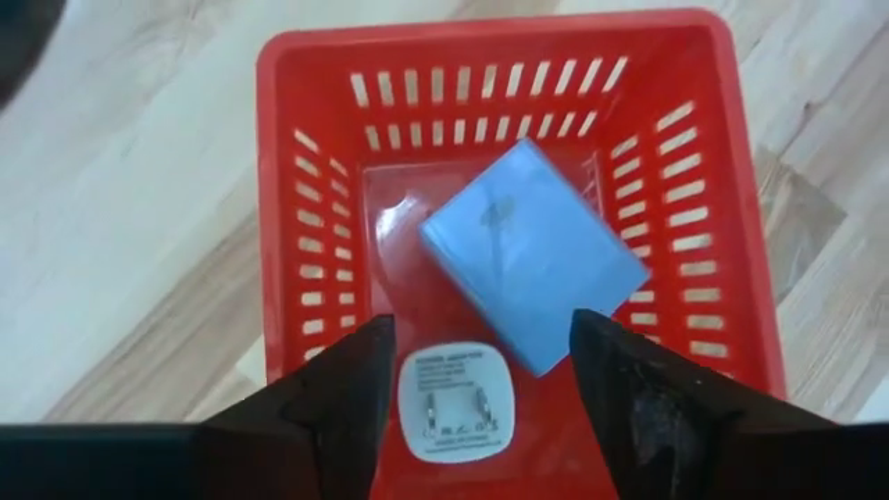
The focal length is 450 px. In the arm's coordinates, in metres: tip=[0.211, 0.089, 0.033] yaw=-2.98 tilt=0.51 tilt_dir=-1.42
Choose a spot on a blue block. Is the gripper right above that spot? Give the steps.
Blue block: at (529, 260)
Going straight down, the gripper lands at: (484, 332)
Gap right in the picture: about 0.013 m
Gap up in the picture: about 0.019 m
Picture right, in the arm's axes = (cos(yaw), sin(yaw)) = (cos(-2.98), sin(-2.98)) = (-0.987, -0.161)
Picture up, in the arm's axes = (-sin(yaw), cos(yaw)) = (0.161, -0.987)
Move = gap right * picture right + gap up * picture up = 0.013 * (-0.987, -0.161) + 0.019 * (0.161, -0.987) = (-0.010, -0.021) m
Goal = tip + move = (0.211, 0.089) + (-0.010, -0.021) = (0.201, 0.068) m
Length of the move = sqrt((-0.010)^2 + (-0.021)^2) = 0.023 m
Lined up (within 0.02 m)? 0.023 >= 0.02, so no
